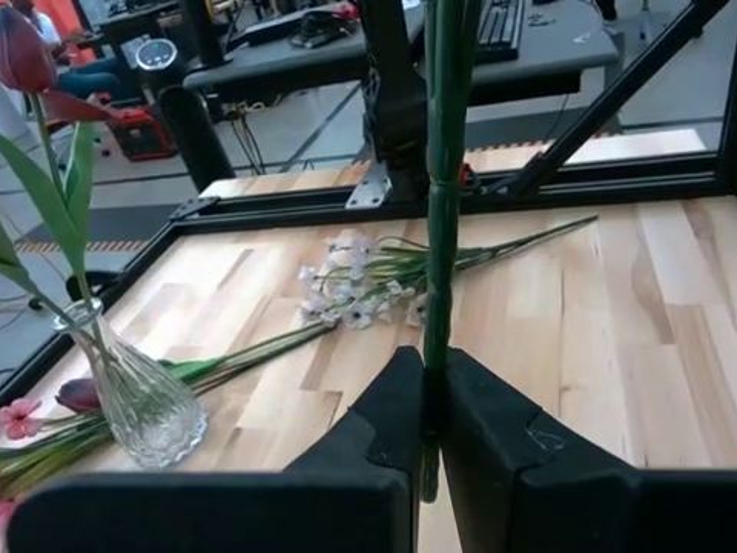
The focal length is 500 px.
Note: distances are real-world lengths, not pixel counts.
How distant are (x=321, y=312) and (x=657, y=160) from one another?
16.60 inches

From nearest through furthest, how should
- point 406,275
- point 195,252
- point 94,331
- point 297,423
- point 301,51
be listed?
point 94,331 → point 297,423 → point 406,275 → point 195,252 → point 301,51

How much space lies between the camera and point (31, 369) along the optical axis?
0.543 m

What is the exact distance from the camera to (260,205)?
74.5cm

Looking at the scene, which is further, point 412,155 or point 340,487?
point 412,155

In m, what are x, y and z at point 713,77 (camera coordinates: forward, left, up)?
(2.682, -1.916, 1.106)

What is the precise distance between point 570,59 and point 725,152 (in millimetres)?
371

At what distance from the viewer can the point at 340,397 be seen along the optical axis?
0.424m

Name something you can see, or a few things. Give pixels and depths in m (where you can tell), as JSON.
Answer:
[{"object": "loose white stem", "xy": [349, 284], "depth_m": 0.500}, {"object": "red vase", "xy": [142, 407], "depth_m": 0.386}, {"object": "thin green stalk", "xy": [430, 346]}]

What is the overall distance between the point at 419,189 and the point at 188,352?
328mm

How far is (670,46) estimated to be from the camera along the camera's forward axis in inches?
17.44

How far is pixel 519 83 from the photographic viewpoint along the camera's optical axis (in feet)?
2.663

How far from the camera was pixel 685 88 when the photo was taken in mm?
2657

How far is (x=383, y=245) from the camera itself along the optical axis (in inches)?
23.62

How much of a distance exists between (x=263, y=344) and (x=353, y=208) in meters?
0.230

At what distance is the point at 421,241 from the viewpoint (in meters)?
0.582

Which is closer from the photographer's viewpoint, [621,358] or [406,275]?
[621,358]

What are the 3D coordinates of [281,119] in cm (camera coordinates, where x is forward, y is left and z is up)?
(387.0, 66.7, 121.5)
